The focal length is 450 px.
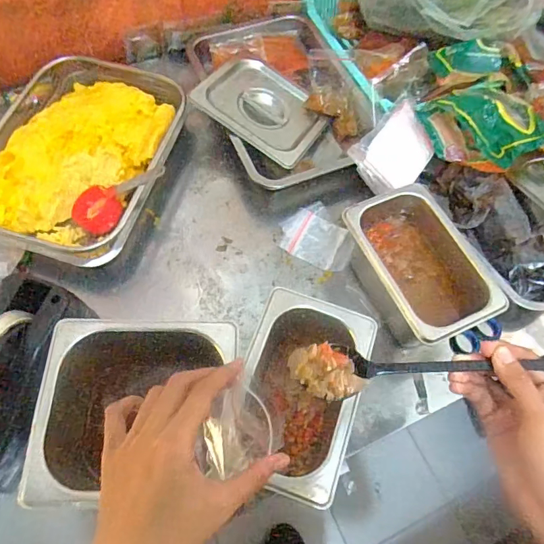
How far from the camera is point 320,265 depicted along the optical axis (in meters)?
0.58

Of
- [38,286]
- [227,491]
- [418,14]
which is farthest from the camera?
[418,14]

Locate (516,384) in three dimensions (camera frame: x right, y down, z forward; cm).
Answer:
(17.0, 7.8, 31.7)

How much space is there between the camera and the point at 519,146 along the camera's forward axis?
555 millimetres

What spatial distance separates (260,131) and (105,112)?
0.683 feet

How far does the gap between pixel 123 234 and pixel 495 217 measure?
17.83 inches

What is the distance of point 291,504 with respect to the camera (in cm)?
122.5

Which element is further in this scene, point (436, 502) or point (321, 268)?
point (436, 502)

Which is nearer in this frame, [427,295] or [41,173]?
[427,295]

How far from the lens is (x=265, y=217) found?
61.2 centimetres

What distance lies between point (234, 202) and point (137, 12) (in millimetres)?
326

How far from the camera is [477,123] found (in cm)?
56.6

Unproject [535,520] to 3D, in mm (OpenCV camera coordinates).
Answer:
(175, 165, 302)

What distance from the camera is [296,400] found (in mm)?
483

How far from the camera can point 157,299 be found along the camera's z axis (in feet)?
1.80

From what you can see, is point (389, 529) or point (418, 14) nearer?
point (418, 14)

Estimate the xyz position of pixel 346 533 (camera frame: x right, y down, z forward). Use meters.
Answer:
(0.197, 0.693, 1.207)

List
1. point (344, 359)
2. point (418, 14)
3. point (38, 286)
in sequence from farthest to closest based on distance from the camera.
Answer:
point (418, 14), point (38, 286), point (344, 359)

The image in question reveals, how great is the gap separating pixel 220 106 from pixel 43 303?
0.35 m

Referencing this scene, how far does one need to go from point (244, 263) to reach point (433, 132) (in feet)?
1.00

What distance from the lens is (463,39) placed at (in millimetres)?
595

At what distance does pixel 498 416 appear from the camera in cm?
34.1

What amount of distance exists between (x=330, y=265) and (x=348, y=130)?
217mm
